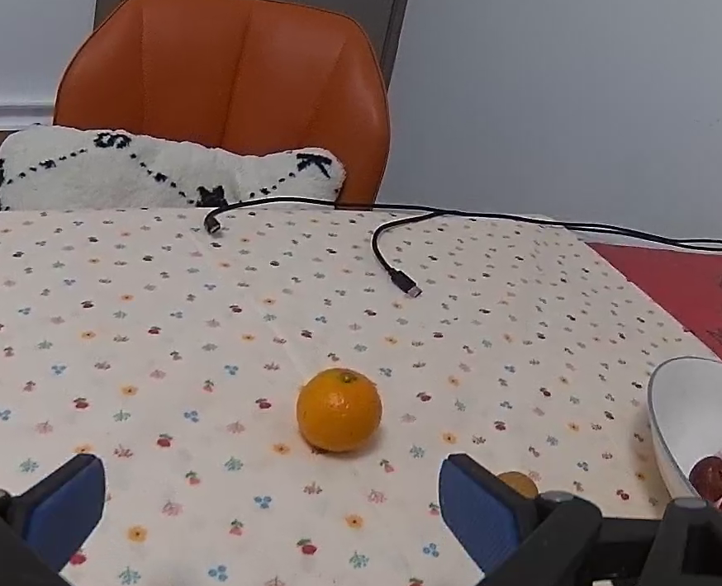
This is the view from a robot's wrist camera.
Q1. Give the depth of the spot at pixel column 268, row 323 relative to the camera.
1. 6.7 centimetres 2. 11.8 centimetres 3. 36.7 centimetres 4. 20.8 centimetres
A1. 3

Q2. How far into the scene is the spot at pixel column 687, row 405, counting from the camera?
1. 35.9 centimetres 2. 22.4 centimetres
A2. 1

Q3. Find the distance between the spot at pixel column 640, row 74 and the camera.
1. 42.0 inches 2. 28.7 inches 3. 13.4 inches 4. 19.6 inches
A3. 1

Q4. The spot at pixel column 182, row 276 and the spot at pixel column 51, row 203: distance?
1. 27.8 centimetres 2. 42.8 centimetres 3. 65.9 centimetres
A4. 2

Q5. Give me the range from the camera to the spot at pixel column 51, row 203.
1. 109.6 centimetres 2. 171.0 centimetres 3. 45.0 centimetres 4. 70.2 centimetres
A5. 4

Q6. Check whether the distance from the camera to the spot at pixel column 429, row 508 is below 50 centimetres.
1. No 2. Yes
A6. 2

